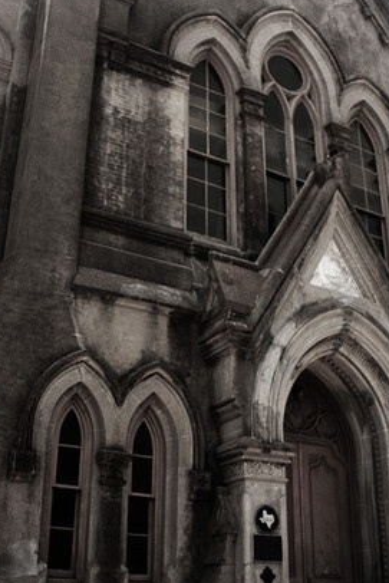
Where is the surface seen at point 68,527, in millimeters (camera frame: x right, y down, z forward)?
(-1420, 2654, 9263)

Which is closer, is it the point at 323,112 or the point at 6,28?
the point at 6,28

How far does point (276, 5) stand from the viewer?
14.6m

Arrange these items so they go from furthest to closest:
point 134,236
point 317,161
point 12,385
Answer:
point 317,161 > point 134,236 > point 12,385

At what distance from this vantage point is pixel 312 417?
479 inches

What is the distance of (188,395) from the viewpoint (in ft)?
34.2

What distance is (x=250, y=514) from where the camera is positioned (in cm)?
949

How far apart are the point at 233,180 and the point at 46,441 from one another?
553 centimetres

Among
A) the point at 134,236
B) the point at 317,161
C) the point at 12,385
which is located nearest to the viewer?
the point at 12,385

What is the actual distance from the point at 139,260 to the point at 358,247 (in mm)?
3179

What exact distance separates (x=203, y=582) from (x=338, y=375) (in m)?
3.82

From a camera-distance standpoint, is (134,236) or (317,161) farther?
(317,161)

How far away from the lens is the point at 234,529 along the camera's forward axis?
31.1 feet

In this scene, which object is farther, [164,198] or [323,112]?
[323,112]

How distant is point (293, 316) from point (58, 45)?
4.98 meters

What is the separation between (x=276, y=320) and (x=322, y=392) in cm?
228

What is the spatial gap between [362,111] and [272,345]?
6.66 m

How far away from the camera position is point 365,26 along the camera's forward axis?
16.1 m

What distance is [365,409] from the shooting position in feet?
39.4

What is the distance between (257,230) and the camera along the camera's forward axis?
41.6 ft

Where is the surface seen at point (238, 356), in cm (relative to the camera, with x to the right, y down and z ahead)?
(56, 82, 1024)

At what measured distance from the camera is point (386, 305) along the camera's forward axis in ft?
38.8

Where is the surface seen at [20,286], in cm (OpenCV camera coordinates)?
(-206, -6, 968)
